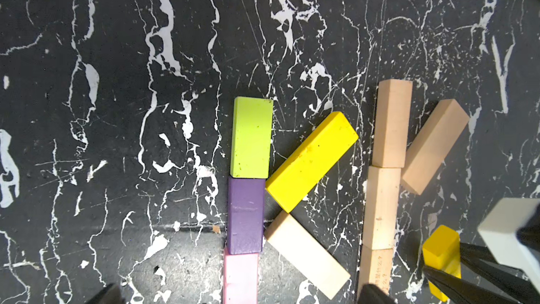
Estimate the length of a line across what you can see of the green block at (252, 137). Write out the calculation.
True size ≈ 3.1 cm
Opposite edges: (232, 136), (270, 139)
Size in the image = sqrt((270 - 232)^2 + (139 - 136)^2) = 38 px
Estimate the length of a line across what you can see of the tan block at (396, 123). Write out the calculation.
True size ≈ 3.0 cm
Opposite edges: (375, 122), (408, 125)
Size in the image = sqrt((408 - 375)^2 + (125 - 122)^2) = 33 px
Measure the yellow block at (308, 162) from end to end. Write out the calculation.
True size ≈ 9.0 cm
Opposite edges: (275, 199), (347, 121)
Size in the image = sqrt((347 - 275)^2 + (199 - 121)^2) = 106 px
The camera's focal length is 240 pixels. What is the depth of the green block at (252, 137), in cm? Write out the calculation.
Distance = focal length * true size / size in the image = 240 * 3.1 / 38 = 19.6 cm
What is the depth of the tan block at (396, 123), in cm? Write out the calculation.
Distance = focal length * true size / size in the image = 240 * 3.0 / 33 = 21.8 cm
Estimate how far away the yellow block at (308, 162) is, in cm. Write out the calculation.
Distance = focal length * true size / size in the image = 240 * 9.0 / 106 = 20.4 cm
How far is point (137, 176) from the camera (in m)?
0.193
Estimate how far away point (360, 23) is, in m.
0.220
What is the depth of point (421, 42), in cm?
23.6
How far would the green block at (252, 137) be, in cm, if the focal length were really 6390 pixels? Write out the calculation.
Distance = focal length * true size / size in the image = 6390 * 3.1 / 38 = 521.3 cm
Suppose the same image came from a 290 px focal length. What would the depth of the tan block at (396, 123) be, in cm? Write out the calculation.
Distance = focal length * true size / size in the image = 290 * 3.0 / 33 = 26.4 cm
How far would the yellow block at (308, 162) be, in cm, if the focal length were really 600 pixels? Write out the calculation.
Distance = focal length * true size / size in the image = 600 * 9.0 / 106 = 50.9 cm
